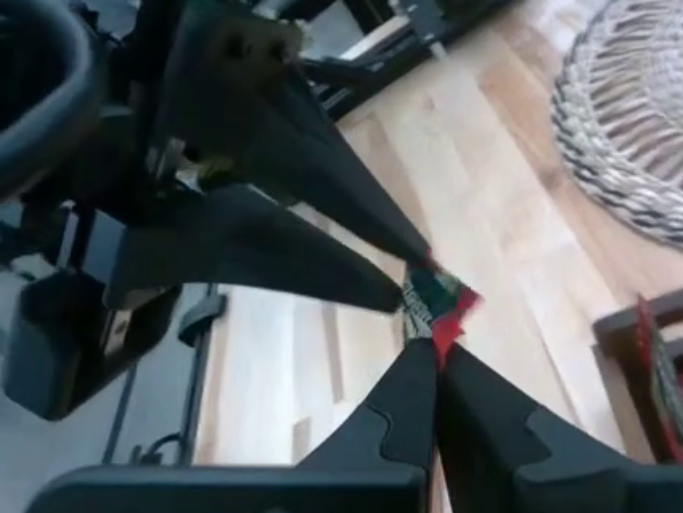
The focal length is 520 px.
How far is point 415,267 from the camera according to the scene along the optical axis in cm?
13.9

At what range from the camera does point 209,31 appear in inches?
4.87

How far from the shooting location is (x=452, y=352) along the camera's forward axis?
96 millimetres

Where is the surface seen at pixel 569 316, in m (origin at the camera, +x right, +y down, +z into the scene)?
(0.124, 0.032, 0.273)

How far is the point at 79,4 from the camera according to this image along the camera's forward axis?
0.138 m

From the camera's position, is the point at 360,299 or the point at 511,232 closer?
the point at 360,299

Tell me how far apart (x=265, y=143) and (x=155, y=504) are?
0.108m

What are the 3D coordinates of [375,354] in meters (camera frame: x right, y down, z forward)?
(0.023, 0.065, 0.345)

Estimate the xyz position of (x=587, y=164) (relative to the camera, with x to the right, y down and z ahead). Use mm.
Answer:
(159, -59, 326)

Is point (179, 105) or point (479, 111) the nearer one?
point (179, 105)

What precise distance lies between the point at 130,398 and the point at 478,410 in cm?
224.9

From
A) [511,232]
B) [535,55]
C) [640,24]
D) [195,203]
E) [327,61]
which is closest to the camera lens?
[195,203]

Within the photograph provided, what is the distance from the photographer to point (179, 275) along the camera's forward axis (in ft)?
0.493

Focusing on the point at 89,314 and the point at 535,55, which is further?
the point at 535,55

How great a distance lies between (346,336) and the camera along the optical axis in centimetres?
37.2

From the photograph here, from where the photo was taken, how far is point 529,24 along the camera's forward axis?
474 mm

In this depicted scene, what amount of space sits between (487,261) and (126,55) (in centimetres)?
25.4

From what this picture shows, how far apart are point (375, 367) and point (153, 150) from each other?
230 mm

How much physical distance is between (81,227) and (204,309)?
0.367 m

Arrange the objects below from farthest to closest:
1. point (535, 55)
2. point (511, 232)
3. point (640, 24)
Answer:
point (535, 55) > point (640, 24) > point (511, 232)

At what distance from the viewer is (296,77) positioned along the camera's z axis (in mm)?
153

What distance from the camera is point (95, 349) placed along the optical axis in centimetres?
16.2

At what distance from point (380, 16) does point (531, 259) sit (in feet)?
2.263
